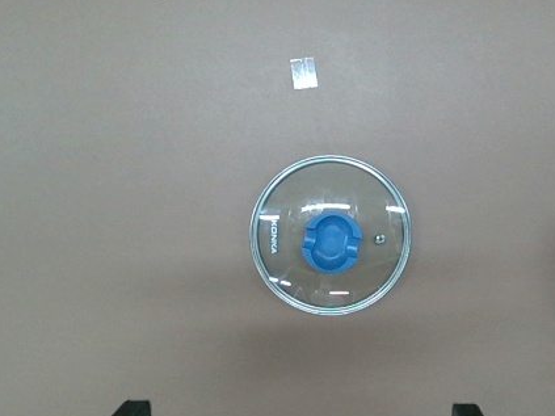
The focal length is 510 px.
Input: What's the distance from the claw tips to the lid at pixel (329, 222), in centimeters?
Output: 36.5 cm.
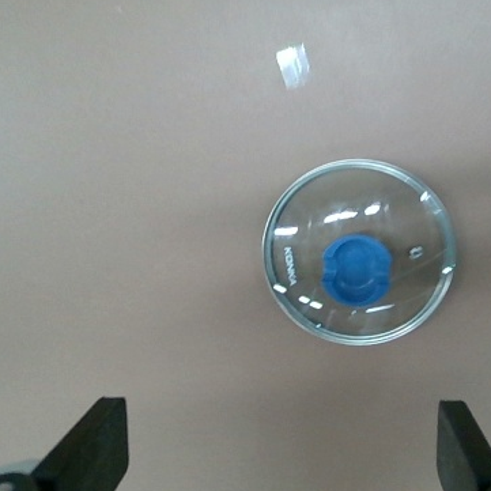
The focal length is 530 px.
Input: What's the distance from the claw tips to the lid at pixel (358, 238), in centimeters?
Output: 28.2 cm.
